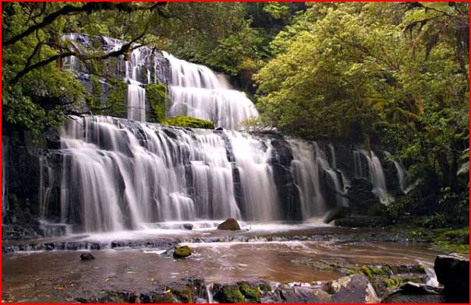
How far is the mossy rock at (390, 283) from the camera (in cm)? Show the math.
Edges: (380, 281), (403, 281)
Physical size ≈ 41.9 cm
Size in the image = 403 - 380 = 23 px
Focal length ≈ 440 px
Distance = focal length × physical size / size in the image = 440 × 41.9 / 23 = 801.6 cm
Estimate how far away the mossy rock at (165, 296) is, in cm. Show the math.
Edges: (153, 301), (177, 301)
Physical size ≈ 36.2 cm
Size in the image = 177 - 153 = 24 px
Distance = focal length × physical size / size in the image = 440 × 36.2 / 24 = 663.7 cm
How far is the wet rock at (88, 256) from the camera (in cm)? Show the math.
Edges: (79, 256), (94, 256)
Physical size ≈ 31.6 cm
Size in the image = 94 - 79 = 15 px
Distance = focal length × physical size / size in the image = 440 × 31.6 / 15 = 926.9 cm
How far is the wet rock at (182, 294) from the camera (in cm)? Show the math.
Edges: (171, 292), (192, 292)
Physical size ≈ 33.6 cm
Size in the image = 192 - 171 = 21 px
Distance = focal length × physical size / size in the image = 440 × 33.6 / 21 = 704.0 cm
